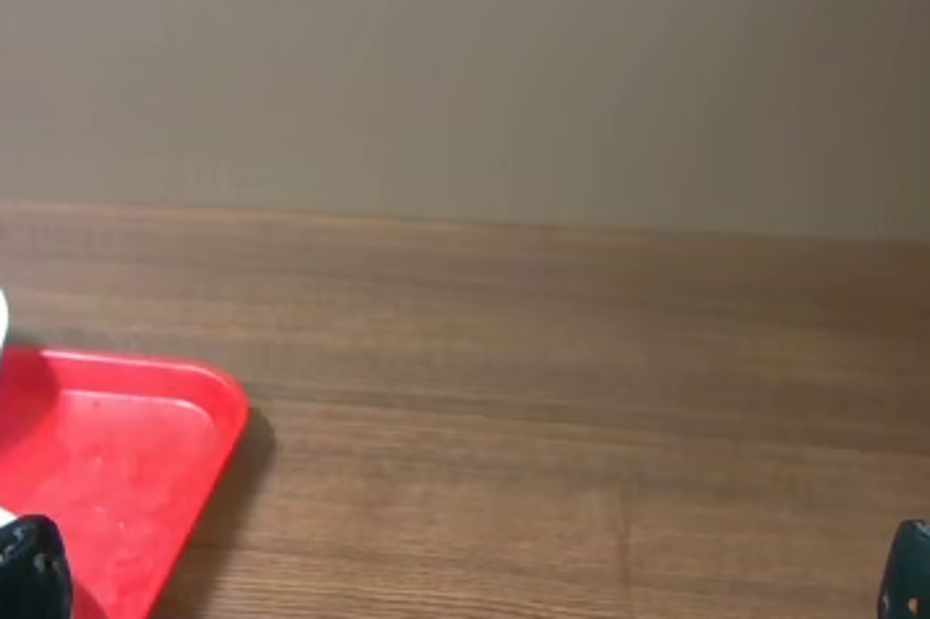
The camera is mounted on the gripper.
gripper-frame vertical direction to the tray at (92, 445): down
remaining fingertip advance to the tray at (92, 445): 9.4 in
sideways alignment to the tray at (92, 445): left by 6.9 in
